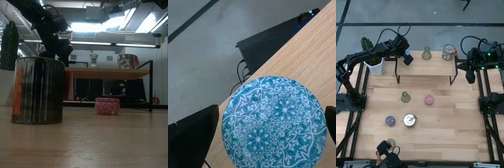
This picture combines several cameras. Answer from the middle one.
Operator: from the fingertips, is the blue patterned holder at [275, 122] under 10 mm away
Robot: No.
